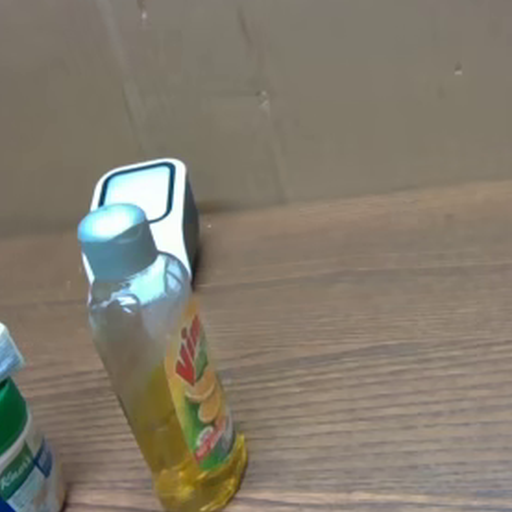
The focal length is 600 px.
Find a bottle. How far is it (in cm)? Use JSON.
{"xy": [148, 335], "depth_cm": 26.4}
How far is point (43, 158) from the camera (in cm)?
69.2
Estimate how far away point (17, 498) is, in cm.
29.7
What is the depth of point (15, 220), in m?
0.74
